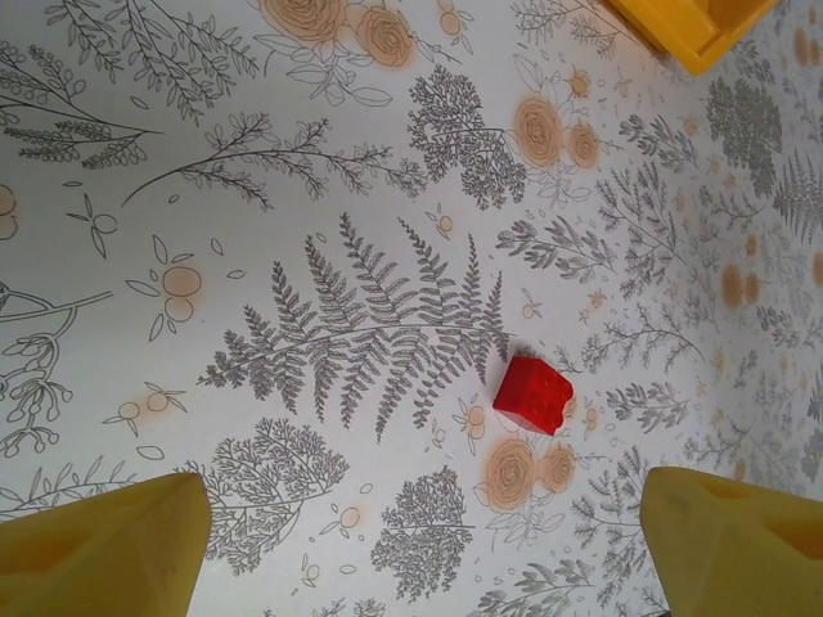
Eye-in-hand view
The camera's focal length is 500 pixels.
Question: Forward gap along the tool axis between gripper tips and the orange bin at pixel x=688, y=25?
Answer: 12in

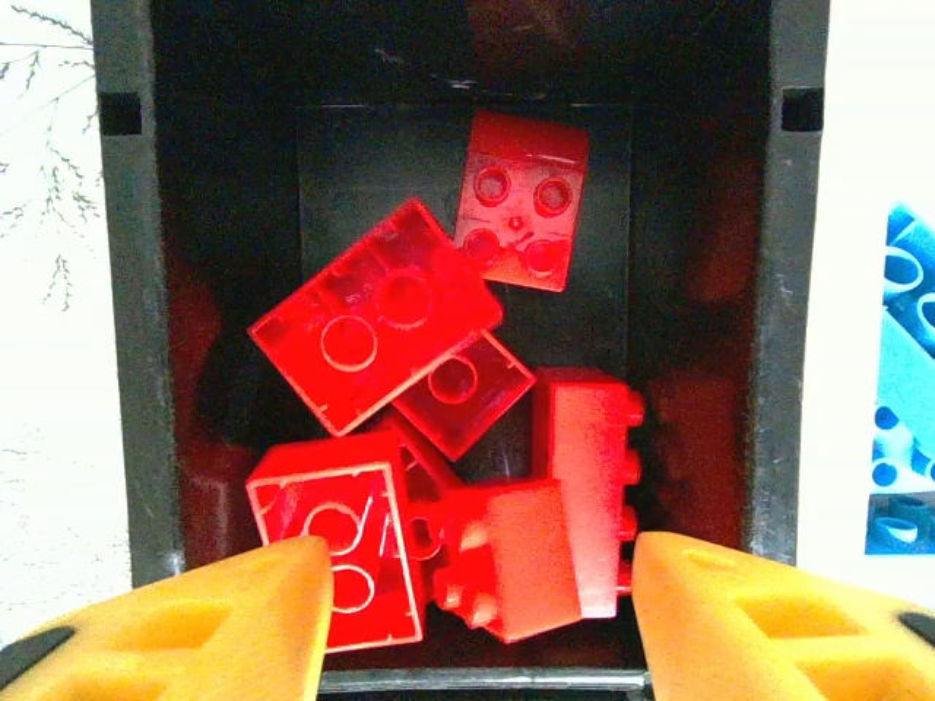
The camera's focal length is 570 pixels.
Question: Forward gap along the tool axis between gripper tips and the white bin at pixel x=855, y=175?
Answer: 1in

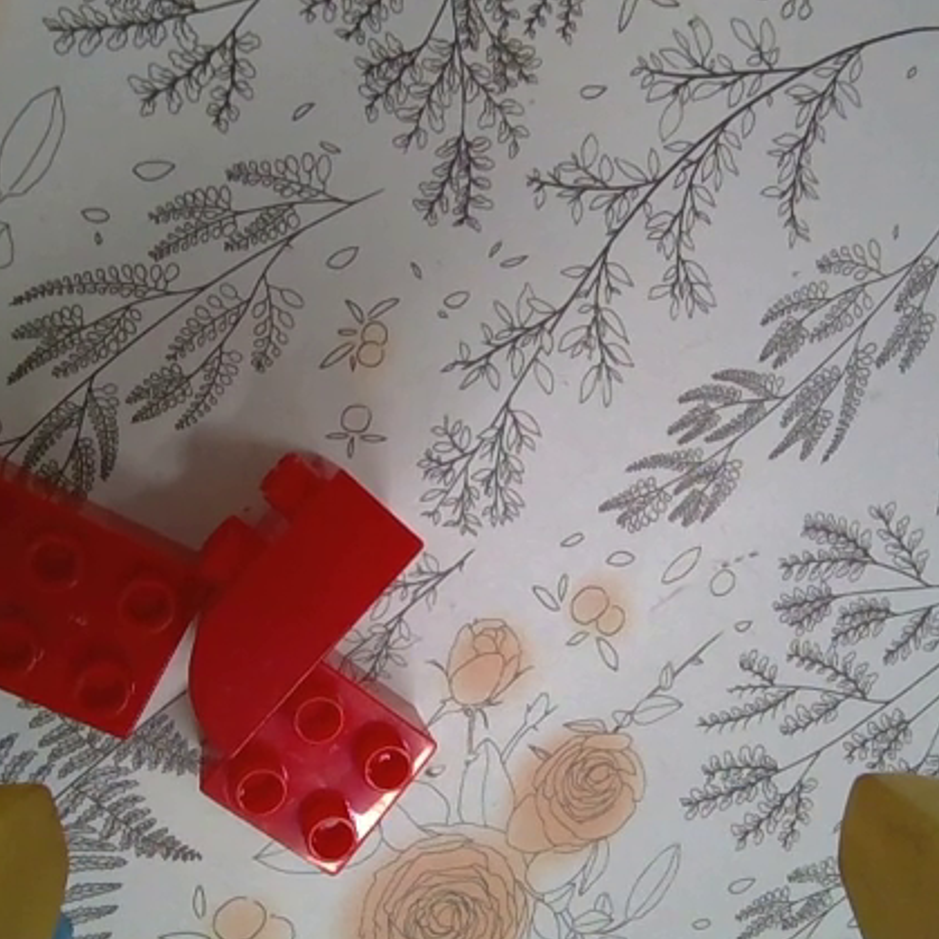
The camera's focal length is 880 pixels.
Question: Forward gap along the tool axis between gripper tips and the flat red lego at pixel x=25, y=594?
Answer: 2in

